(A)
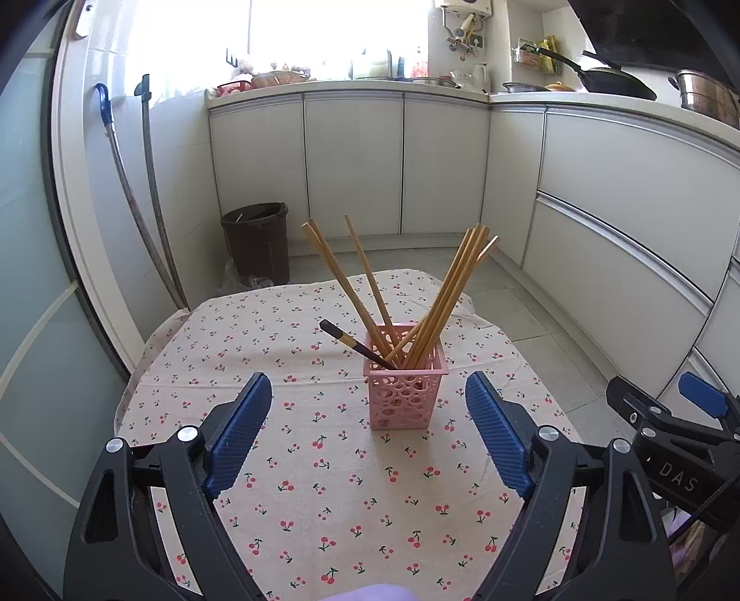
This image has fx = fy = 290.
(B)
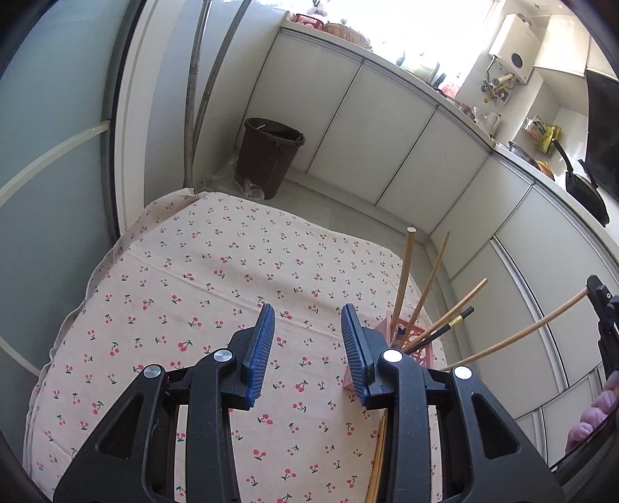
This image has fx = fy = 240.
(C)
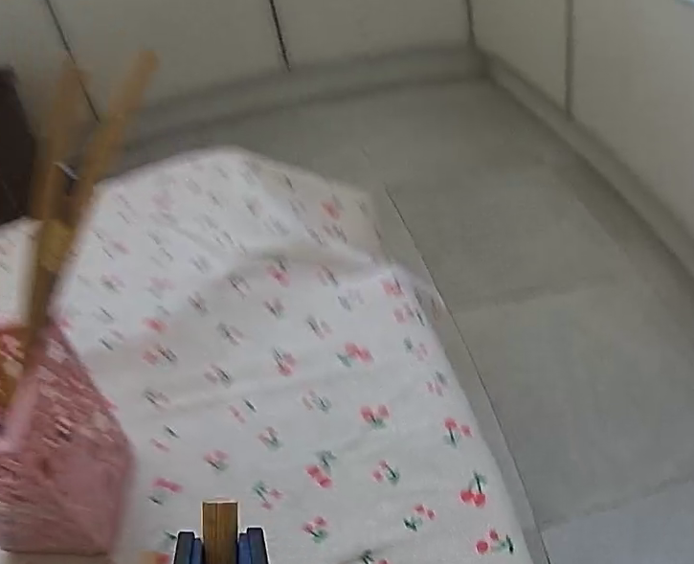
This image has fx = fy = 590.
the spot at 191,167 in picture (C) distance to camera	520 mm
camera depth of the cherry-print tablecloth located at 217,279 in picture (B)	334 mm
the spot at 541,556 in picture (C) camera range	486 mm
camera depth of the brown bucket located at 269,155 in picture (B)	844 mm
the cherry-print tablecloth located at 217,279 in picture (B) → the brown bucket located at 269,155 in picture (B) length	653 mm
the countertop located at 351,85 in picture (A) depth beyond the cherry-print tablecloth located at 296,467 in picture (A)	620 mm
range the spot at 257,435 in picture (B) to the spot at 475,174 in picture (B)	1415 mm
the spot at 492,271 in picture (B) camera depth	780 mm
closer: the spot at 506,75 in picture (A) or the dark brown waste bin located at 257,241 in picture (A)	The dark brown waste bin located at 257,241 in picture (A)
